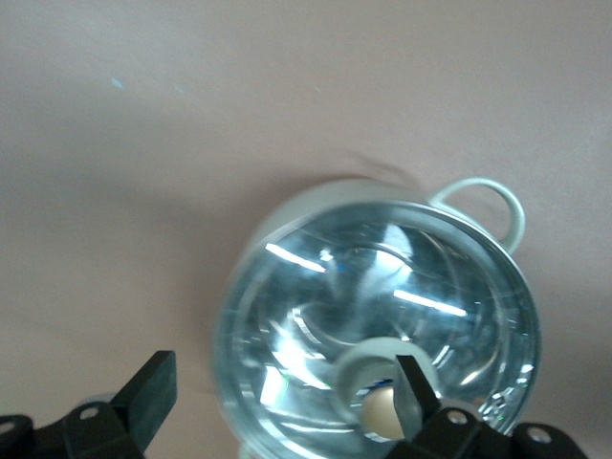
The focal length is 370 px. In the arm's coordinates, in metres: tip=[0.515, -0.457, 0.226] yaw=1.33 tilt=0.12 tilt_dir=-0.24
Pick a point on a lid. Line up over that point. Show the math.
Lid: at (398, 272)
Going straight down, the gripper lands at: (296, 269)
Offset right in the image ≈ 0.095 m
Offset up in the image ≈ -0.015 m
Image right, in the arm's axes = (cos(yaw), sin(yaw)) = (cos(1.33), sin(1.33)) = (0.238, 0.971)
Image up, in the arm's axes = (-sin(yaw), cos(yaw)) = (-0.971, 0.238)
Move = offset right * image right + offset up * image up = 0.095 * (0.238, 0.971) + (-0.015) * (-0.971, 0.238) = (0.037, 0.089) m
Goal = tip + move = (0.515, -0.457) + (0.037, 0.089) = (0.552, -0.368) m
Length of the move = sqrt(0.037^2 + 0.089^2) = 0.096 m
Lined up before the move (within 0.02 m)? 0.096 >= 0.02, so no
